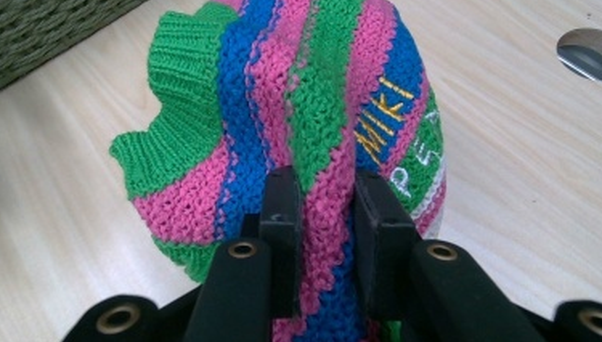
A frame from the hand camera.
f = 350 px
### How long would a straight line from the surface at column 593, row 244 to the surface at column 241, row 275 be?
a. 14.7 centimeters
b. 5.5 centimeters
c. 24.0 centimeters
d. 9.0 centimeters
c

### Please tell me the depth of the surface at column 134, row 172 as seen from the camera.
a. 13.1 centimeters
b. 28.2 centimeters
a

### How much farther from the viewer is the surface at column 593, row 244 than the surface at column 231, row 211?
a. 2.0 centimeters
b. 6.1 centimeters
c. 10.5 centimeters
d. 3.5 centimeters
c

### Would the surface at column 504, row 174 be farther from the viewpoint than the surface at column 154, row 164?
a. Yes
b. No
a

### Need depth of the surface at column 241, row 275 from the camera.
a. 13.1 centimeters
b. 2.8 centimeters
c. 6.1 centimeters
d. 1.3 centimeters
c

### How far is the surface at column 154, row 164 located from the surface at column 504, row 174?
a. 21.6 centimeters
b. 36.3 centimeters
a

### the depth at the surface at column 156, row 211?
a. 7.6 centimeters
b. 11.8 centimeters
b

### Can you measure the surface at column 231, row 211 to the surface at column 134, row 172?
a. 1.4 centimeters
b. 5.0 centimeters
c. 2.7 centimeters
b

